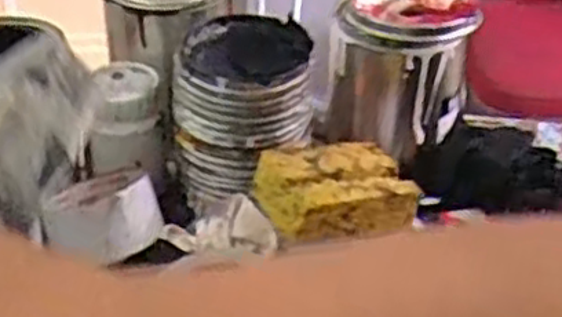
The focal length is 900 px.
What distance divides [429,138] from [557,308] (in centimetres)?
45.9

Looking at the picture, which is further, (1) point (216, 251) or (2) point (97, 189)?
(2) point (97, 189)

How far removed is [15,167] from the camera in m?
0.254

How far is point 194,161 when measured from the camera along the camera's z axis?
68.7 centimetres

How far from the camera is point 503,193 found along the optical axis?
75.4cm

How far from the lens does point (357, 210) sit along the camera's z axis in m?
0.606

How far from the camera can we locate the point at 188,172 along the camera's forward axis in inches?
27.34

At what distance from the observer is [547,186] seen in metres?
0.760

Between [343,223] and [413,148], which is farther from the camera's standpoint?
[413,148]

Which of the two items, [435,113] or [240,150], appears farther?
[435,113]

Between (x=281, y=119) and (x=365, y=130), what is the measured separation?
5.30 inches

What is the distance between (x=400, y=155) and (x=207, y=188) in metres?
0.186

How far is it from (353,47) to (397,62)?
0.037 meters

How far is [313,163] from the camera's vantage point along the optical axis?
63.1 centimetres

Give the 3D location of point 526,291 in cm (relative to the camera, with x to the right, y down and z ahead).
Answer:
(8.0, 4.3, 30.3)

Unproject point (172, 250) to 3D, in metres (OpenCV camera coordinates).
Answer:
(-0.075, 0.063, 0.628)

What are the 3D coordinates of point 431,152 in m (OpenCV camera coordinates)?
(0.126, -0.006, 0.768)

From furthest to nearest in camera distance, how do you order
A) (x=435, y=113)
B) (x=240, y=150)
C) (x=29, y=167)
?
(x=435, y=113) > (x=240, y=150) > (x=29, y=167)

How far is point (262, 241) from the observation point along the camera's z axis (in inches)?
24.61

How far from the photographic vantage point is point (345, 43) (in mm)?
717

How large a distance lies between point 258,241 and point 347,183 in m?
0.073

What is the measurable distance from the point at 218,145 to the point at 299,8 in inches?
59.53

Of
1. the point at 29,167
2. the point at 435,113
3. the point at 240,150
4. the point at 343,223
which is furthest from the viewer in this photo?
the point at 435,113
